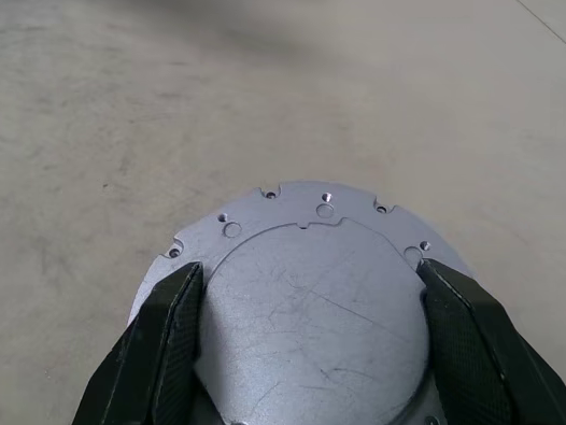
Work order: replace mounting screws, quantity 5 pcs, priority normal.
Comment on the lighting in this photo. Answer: The lighting is soft and fairly even, with a blurry darker patch near the top.
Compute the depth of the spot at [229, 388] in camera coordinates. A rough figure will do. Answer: 3 inches.
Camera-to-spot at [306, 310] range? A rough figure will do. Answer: 4 inches.
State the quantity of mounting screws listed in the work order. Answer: The work order lists 5 pcs of mounting screws.
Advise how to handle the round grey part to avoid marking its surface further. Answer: Hold it by its edges and keep hard or sharp things off its flat face.
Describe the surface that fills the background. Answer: A plain, beige-grey floor-like surface
